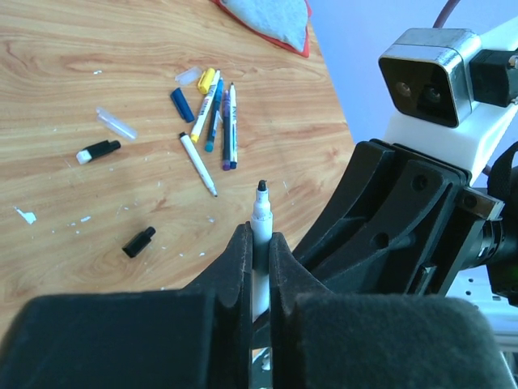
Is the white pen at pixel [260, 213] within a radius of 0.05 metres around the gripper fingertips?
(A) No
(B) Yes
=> B
